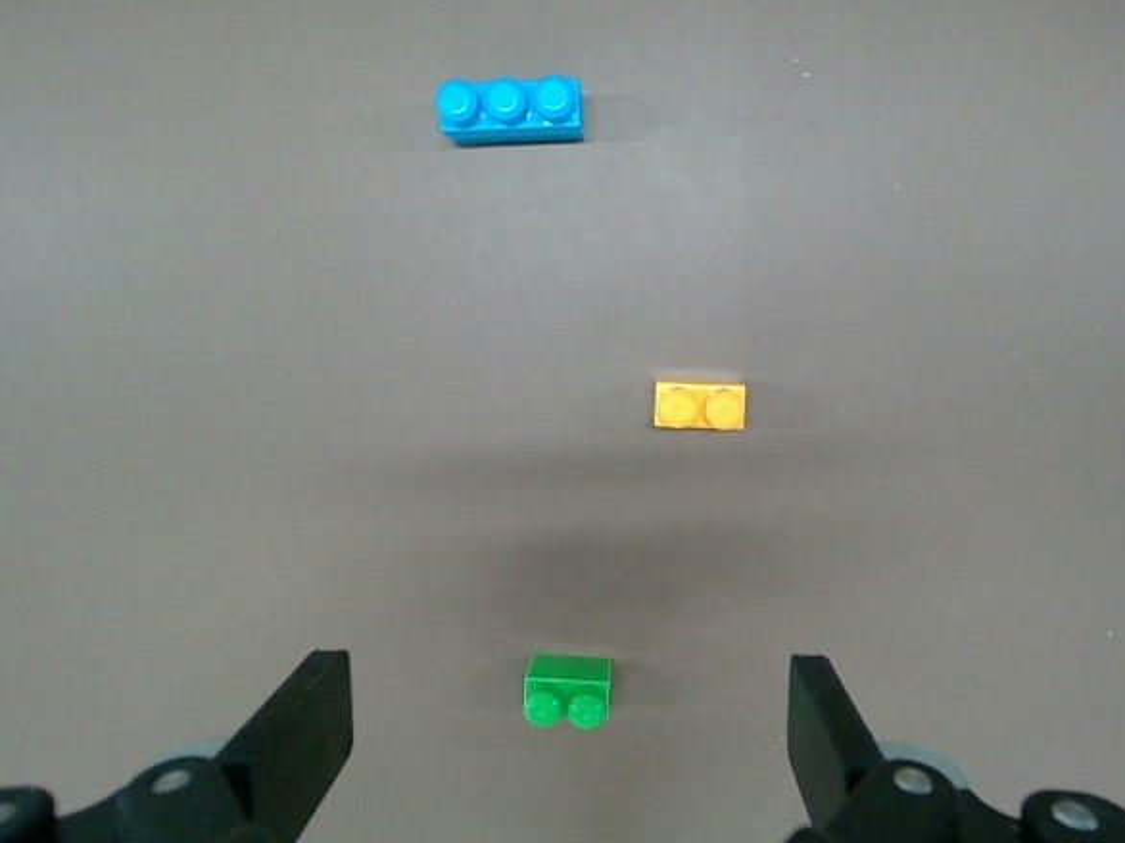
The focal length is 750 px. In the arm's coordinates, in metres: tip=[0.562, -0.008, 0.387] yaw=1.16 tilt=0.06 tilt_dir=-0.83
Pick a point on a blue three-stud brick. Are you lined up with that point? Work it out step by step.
Blue three-stud brick: at (502, 112)
Where the gripper would land: (620, 396)
Offset right in the picture ≈ -0.072 m
Offset up in the picture ≈ 0.196 m
Picture right, in the arm's axes = (cos(yaw), sin(yaw)) = (cos(1.16), sin(1.16)) = (0.399, 0.917)
Picture up, in the arm's axes = (-sin(yaw), cos(yaw)) = (-0.917, 0.399)
Move = offset right × picture right + offset up × picture up = -0.072 × (0.399, 0.917) + 0.196 × (-0.917, 0.399) = (-0.208, 0.012) m
Target = tip + move = (0.562, -0.008) + (-0.208, 0.012) = (0.354, 0.004) m
Distance to move = √((-0.208)² + 0.012²) = 0.208 m
Lined up (within 0.02 m)? 0.208 ≥ 0.02, so no
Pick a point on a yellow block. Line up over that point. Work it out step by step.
Yellow block: at (684, 406)
Where the gripper would land: (620, 396)
Offset right in the picture ≈ 0.045 m
Offset up in the picture ≈ -0.001 m
Picture right, in the arm's axes = (cos(yaw), sin(yaw)) = (cos(1.16), sin(1.16)) = (0.399, 0.917)
Picture up, in the arm's axes = (-sin(yaw), cos(yaw)) = (-0.917, 0.399)
Move = offset right × picture right + offset up × picture up = 0.045 × (0.399, 0.917) + (-0.001) × (-0.917, 0.399) = (0.019, 0.041) m
Target = tip + move = (0.562, -0.008) + (0.019, 0.041) = (0.581, 0.033) m
Distance to move = √(0.019² + 0.041²) = 0.045 m
Lined up already (within 0.02 m)? 0.045 ≥ 0.02, so no
